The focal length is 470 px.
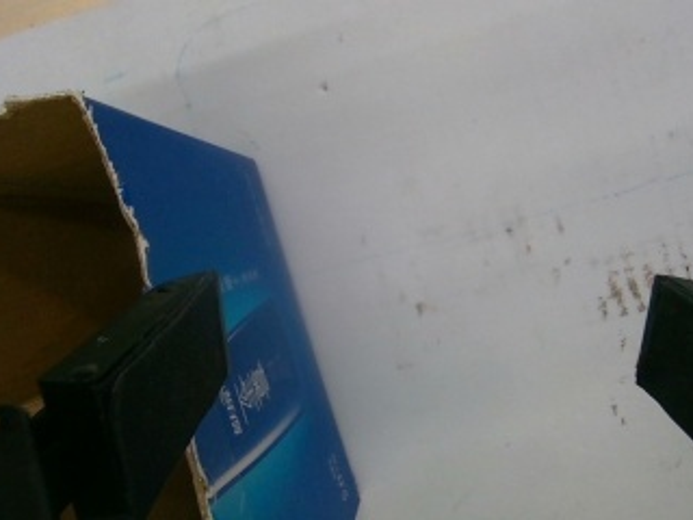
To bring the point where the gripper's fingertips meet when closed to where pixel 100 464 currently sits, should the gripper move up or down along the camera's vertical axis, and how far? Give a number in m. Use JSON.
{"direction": "down", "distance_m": 0.019}

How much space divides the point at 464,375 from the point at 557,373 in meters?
0.061

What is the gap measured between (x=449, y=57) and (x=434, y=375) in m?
0.207

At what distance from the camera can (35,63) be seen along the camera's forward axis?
340 millimetres

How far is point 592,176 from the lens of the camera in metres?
0.282

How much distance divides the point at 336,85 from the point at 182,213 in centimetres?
15.3

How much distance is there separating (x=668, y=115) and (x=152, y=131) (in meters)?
0.287

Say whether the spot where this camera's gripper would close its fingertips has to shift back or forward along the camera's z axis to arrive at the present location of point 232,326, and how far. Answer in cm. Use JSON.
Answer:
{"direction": "forward", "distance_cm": 10.6}

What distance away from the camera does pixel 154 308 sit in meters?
0.082

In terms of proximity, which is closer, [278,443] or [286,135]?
[278,443]

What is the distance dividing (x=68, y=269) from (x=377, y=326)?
183 millimetres

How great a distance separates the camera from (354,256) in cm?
31.4

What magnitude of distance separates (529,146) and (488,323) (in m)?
0.117

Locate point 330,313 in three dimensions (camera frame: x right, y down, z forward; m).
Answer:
(-0.010, 0.036, 0.321)

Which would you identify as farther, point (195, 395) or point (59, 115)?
point (59, 115)

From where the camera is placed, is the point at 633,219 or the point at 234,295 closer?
the point at 234,295

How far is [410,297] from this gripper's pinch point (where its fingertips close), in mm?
200

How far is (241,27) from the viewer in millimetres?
312

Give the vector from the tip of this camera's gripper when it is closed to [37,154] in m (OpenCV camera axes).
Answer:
(-0.145, -0.051, 0.091)

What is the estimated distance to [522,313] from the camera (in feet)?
0.978

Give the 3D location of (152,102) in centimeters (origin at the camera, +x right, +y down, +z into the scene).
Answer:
(-13.0, -10.6, 32.7)

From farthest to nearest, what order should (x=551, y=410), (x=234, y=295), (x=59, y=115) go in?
(x=551, y=410)
(x=234, y=295)
(x=59, y=115)

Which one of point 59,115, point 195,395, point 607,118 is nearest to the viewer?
point 195,395

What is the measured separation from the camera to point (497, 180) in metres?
0.293

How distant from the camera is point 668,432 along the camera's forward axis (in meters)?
0.290

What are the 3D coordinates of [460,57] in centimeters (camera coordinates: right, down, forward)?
(7.2, -12.7, 28.9)

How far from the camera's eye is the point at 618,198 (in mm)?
281
